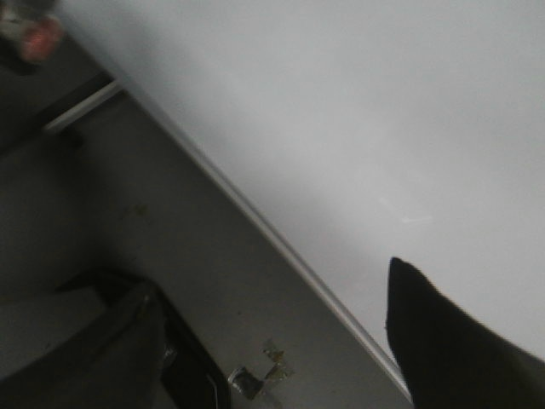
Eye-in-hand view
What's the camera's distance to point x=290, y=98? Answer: 375 mm
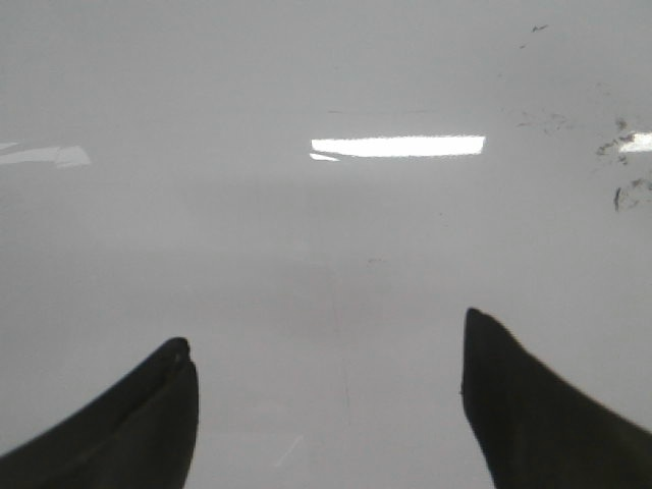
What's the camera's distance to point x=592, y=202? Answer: 325 mm
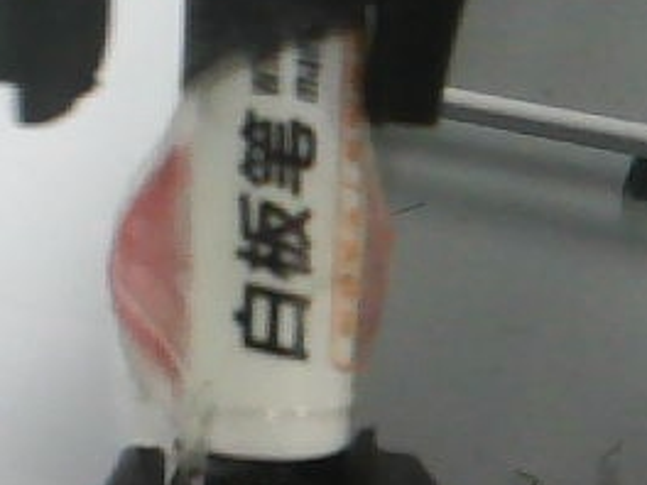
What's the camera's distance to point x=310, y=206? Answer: 105 mm
